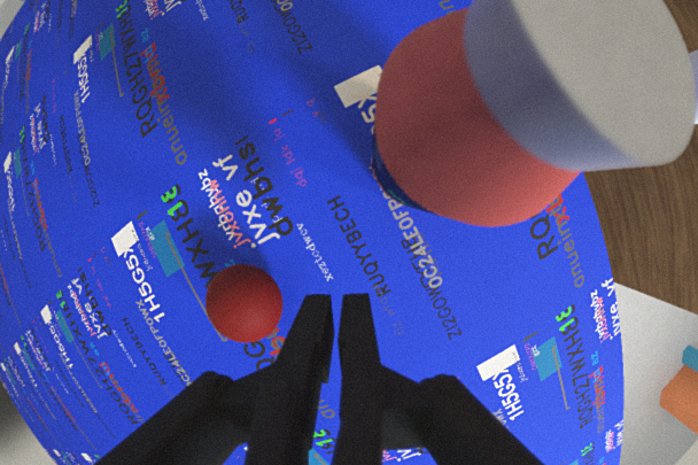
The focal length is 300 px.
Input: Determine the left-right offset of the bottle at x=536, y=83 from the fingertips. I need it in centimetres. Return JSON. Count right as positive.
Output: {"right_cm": 2.3}
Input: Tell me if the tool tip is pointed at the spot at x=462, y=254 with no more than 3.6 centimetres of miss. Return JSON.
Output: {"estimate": false}
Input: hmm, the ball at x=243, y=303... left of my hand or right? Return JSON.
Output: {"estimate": "left"}
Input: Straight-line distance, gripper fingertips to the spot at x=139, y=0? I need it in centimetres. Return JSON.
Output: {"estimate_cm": 27.1}
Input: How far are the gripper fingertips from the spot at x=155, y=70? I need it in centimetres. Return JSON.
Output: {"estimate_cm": 19.1}
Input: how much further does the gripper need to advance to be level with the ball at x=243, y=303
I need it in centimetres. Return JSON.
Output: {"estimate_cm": 2.1}
